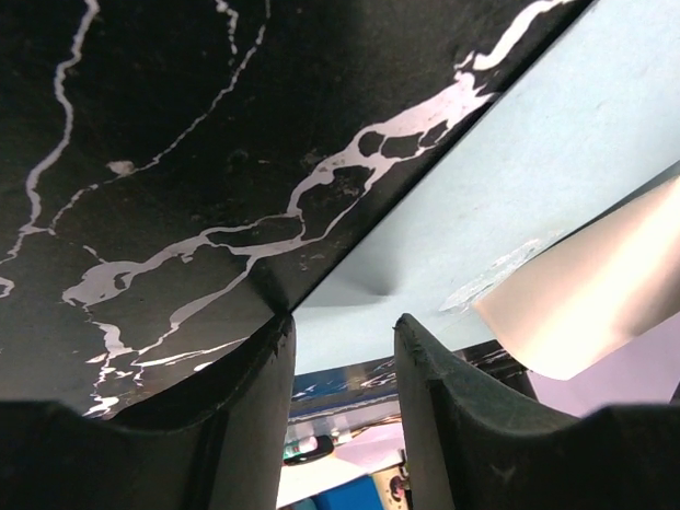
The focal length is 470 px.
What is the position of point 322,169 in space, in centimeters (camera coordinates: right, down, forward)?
(-0.3, -1.5, 8.2)

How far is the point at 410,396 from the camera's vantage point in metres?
0.10

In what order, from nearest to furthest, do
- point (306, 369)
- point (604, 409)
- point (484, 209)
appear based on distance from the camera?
1. point (604, 409)
2. point (484, 209)
3. point (306, 369)

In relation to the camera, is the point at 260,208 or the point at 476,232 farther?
the point at 476,232

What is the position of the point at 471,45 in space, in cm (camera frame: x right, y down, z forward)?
(1.8, -2.9, 6.5)

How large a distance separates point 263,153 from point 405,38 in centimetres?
2.7

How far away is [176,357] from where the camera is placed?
0.15m

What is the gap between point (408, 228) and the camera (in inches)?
4.54

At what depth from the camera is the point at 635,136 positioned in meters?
0.11

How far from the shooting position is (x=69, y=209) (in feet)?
0.23

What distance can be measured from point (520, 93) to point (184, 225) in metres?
0.06

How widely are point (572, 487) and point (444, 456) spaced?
0.106ft

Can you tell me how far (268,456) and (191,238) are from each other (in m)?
0.05

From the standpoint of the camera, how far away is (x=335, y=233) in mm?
106

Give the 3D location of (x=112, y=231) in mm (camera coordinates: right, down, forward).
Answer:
(-38, -4, 80)

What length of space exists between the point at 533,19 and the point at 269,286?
85 millimetres

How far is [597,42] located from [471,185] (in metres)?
0.04

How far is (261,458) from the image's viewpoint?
0.306 feet

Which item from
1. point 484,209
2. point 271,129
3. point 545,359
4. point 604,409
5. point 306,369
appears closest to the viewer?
point 604,409

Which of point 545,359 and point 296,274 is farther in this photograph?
point 545,359

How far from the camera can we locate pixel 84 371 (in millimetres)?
141

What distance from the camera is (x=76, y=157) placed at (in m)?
0.06

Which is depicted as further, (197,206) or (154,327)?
(154,327)
